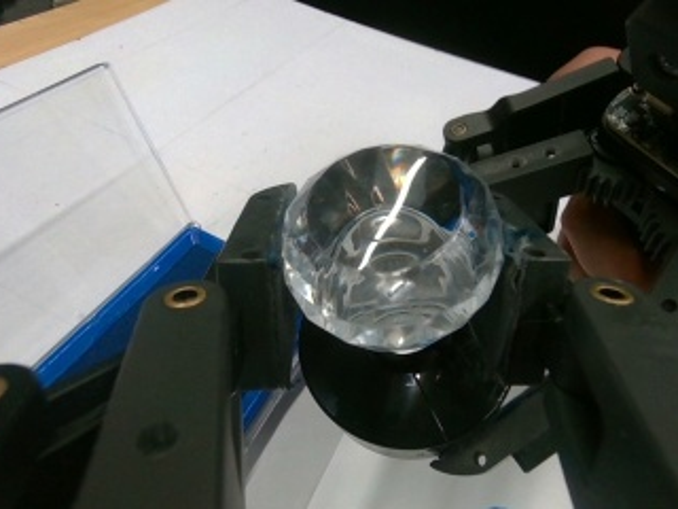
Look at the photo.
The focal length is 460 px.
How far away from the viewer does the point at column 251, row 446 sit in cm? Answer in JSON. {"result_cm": 18.5}
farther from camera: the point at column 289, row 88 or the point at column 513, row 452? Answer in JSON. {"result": "point at column 289, row 88"}
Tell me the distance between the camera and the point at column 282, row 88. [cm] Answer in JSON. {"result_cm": 37.1}
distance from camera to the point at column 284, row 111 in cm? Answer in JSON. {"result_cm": 35.0}
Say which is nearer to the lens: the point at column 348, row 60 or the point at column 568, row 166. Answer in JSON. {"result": "point at column 568, row 166"}
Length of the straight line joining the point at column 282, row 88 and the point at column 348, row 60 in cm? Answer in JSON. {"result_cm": 8.4}
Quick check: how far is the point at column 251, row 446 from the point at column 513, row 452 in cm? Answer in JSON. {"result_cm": 11.2}
